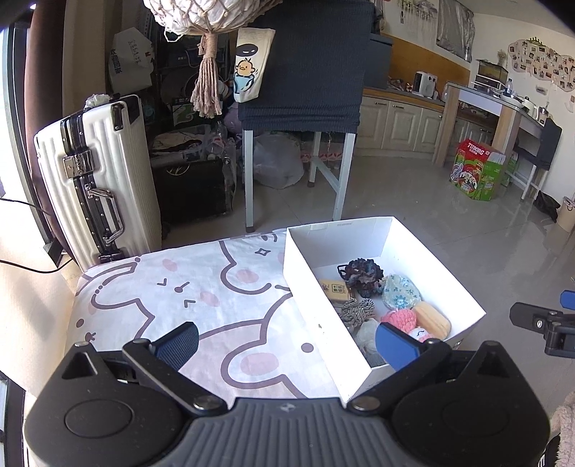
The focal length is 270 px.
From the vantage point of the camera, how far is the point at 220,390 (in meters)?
0.37

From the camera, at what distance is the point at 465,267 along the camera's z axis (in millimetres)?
896

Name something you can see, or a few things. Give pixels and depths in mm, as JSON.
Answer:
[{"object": "ribbed cream suitcase", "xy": [96, 187], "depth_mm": 464}, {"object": "cartoon-printed cloth", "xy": [201, 301], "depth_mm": 499}]

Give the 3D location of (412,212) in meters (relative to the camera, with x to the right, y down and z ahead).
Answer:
(0.611, -0.242, 1.183)

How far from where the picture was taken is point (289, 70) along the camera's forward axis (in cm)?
60.3

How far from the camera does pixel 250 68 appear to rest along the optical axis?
1.872 feet

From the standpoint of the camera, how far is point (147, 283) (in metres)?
0.52

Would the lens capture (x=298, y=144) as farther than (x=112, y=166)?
Yes

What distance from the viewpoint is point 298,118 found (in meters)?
0.71

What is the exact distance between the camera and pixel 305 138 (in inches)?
50.38

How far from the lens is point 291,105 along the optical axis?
2.234ft

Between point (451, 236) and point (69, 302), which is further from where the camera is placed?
point (451, 236)

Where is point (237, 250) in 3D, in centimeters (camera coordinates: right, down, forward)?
(-11.4, -2.7, 61.7)

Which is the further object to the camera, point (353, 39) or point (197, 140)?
point (197, 140)

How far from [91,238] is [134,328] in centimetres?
28.1

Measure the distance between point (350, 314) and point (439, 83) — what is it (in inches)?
109.85

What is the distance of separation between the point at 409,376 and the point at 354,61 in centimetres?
83.4
